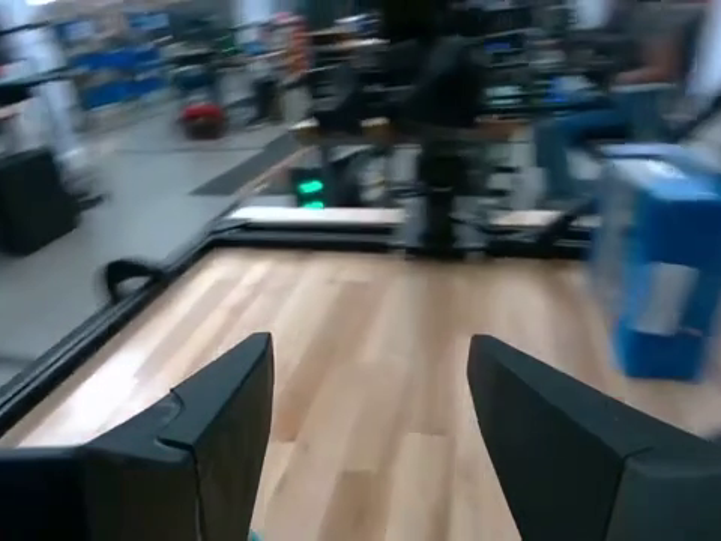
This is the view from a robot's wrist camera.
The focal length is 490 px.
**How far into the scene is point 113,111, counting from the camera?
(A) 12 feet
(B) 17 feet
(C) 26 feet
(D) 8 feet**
B

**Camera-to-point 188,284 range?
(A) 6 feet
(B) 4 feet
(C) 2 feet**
C

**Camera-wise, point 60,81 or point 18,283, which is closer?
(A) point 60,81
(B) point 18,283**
B

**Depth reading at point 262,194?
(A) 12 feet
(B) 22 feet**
A

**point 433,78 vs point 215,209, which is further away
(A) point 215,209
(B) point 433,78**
A

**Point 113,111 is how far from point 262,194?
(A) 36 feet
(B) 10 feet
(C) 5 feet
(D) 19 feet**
B

